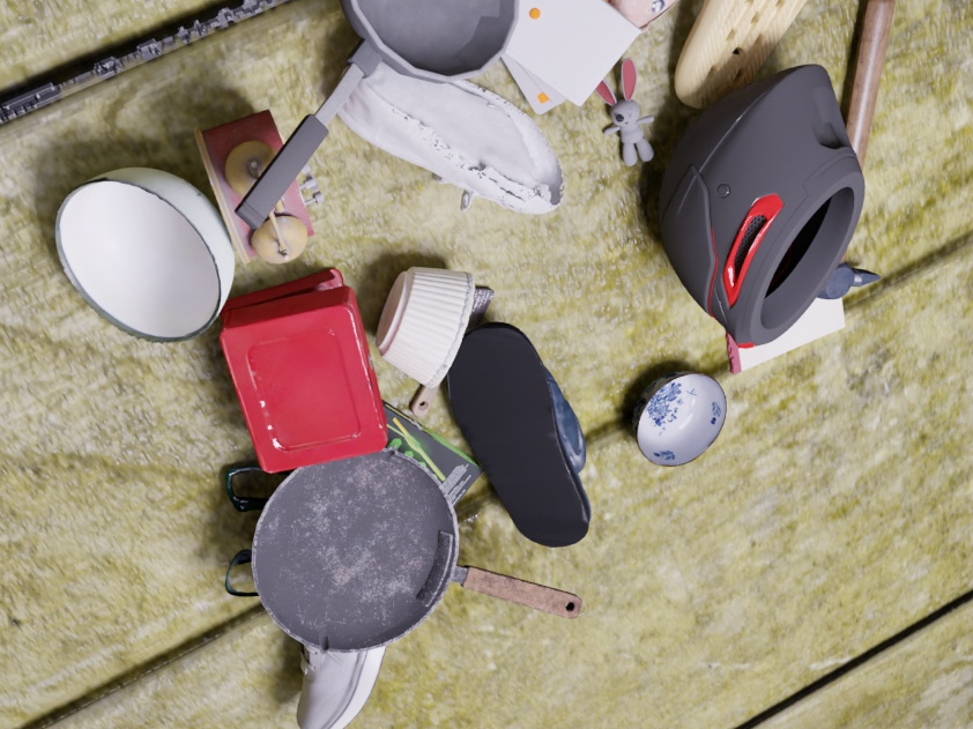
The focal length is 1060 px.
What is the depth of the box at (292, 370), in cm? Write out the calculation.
Opposite edges: (279, 284), (327, 462)
Real size parallel to the image plane ≈ 16.9 cm
Size in pixels = √((327 − 279)² + (462 − 284)²) = 184 px
Distance from the camera = focal length × real size ÷ size in pixels = 1060 × 16.9 ÷ 184 = 97.4 cm
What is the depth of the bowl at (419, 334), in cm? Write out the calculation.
Opposite edges: (461, 271), (420, 384)
Real size parallel to the image plane ≈ 11.3 cm
Size in pixels = √((461 − 420)² + (384 − 271)²) = 120 px
Distance from the camera = focal length × real size ÷ size in pixels = 1060 × 11.3 ÷ 120 = 99.8 cm
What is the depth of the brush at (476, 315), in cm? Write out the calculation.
Opposite edges: (488, 286), (414, 415)
Real size parallel to the image plane ≈ 15.0 cm
Size in pixels = √((488 − 414)² + (415 − 286)²) = 149 px
Distance from the camera = focal length × real size ÷ size in pixels = 1060 × 15.0 ÷ 149 = 106.7 cm
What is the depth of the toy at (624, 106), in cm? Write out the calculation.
Opposite edges: (619, 67), (652, 157)
Real size parallel to the image plane ≈ 9.3 cm
Size in pixels = √((652 − 619)² + (157 − 67)²) = 96 px
Distance from the camera = focal length × real size ÷ size in pixels = 1060 × 9.3 ÷ 96 = 102.7 cm
